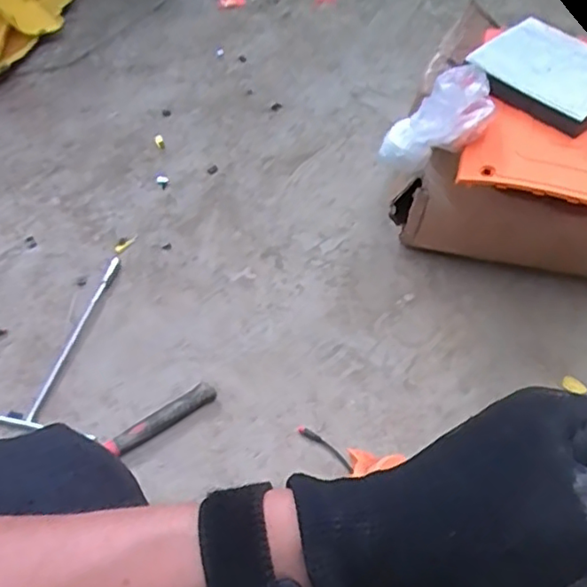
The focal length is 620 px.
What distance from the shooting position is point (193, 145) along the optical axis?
3.753 ft

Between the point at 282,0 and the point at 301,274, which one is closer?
the point at 301,274

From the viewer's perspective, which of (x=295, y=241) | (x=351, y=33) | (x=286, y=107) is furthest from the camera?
(x=351, y=33)

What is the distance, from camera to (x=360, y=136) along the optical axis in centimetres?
115.0

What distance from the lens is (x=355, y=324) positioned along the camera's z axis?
91.8 centimetres

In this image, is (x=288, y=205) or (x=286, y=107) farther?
(x=286, y=107)

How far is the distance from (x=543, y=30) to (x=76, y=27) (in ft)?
3.18

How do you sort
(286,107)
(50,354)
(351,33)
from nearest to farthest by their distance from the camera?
(50,354) → (286,107) → (351,33)

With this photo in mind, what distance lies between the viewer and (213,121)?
1.16 metres

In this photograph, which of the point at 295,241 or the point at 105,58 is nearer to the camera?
the point at 295,241

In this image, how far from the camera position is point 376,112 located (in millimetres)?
1160

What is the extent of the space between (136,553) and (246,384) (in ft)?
2.18

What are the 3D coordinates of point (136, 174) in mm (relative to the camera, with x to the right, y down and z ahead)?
(-274, -209, 1086)

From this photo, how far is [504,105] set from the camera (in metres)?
0.82

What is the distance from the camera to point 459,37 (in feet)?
3.07

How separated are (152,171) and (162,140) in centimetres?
8.4

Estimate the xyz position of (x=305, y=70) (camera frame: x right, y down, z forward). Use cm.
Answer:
(2.4, -44.3, 123.4)

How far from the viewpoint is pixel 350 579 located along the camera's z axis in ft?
0.61

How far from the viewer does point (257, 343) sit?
89.3cm

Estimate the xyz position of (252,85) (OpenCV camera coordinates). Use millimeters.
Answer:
(-81, -407, 1215)

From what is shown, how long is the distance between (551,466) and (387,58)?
4.016 feet

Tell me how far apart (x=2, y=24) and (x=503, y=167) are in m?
1.07

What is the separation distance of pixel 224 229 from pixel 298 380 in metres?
0.30
